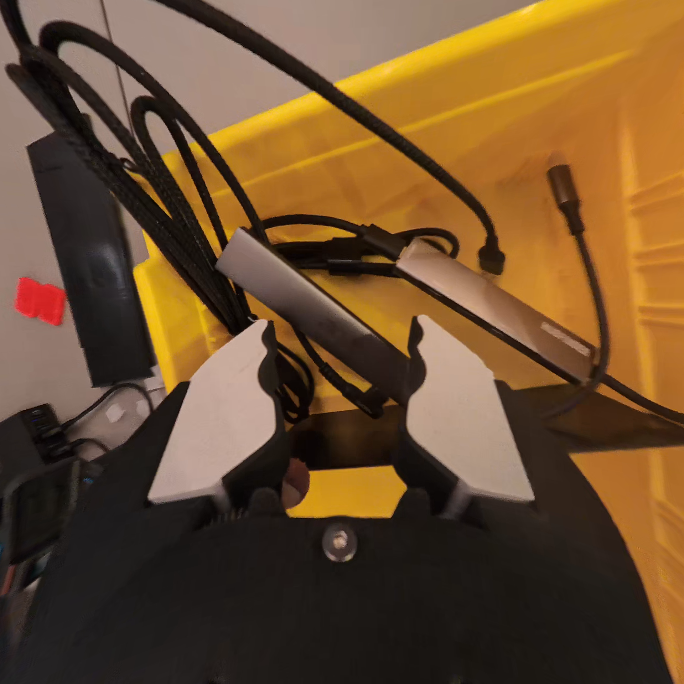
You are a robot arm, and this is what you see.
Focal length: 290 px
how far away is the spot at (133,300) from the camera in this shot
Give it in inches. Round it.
10 inches

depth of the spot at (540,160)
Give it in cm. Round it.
15 centimeters

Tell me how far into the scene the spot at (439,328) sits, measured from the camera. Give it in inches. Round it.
5 inches

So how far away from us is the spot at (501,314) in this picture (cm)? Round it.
14 centimeters

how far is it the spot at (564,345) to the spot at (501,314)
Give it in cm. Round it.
3 centimeters

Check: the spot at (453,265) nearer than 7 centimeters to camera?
no

